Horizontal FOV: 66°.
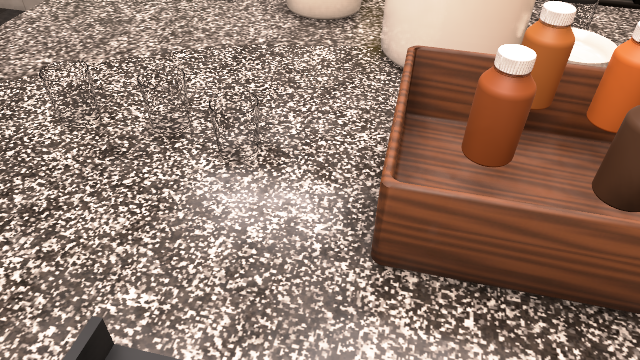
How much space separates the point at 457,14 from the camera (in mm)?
847

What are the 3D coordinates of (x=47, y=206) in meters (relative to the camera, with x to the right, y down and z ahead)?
(-0.362, 0.035, 0.659)

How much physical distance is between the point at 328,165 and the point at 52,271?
15.13 inches

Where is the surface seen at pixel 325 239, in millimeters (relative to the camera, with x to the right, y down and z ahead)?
(7, 75, 625)

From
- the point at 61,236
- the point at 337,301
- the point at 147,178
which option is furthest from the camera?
the point at 147,178

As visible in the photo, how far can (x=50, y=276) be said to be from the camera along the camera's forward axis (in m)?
0.572

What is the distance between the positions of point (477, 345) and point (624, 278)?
6.66 inches

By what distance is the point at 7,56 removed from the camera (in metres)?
0.972

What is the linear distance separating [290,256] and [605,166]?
1.182 ft

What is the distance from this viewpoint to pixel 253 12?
116.4cm

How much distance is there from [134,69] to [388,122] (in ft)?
1.627

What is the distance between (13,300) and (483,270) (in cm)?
52.3

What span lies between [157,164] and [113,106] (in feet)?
0.627

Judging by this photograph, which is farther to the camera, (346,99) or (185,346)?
(346,99)

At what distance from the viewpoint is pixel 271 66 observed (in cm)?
96.6

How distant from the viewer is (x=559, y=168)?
0.733m

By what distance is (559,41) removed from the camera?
23.55 inches

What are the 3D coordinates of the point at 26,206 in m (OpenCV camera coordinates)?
(-0.390, 0.035, 0.658)

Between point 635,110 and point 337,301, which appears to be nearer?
point 635,110

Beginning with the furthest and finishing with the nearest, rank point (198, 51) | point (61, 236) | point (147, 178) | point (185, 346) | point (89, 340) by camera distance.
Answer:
point (198, 51)
point (147, 178)
point (61, 236)
point (185, 346)
point (89, 340)

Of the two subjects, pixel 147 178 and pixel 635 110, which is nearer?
pixel 635 110

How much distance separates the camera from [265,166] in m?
0.733

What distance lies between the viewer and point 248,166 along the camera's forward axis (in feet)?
2.401
